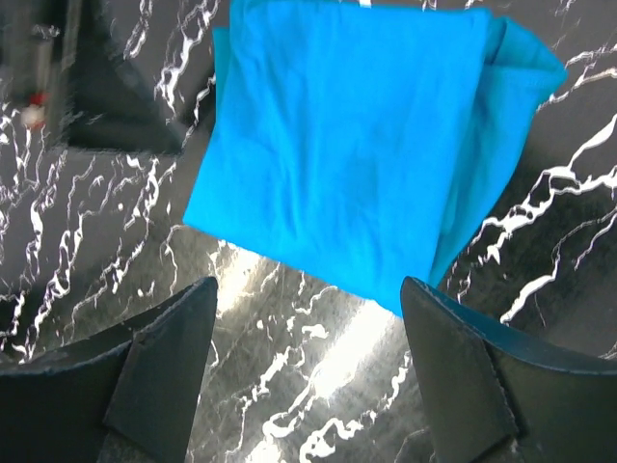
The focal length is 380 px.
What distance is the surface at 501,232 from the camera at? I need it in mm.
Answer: approx. 279 mm
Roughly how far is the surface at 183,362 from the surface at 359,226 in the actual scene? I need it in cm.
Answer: approx. 17.9 cm
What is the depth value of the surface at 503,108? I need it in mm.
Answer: approx. 258 mm
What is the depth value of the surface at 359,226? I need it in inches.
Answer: approx. 10.6 in
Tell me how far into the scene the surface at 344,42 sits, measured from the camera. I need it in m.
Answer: approx. 0.281 m
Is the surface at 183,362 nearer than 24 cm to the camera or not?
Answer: yes
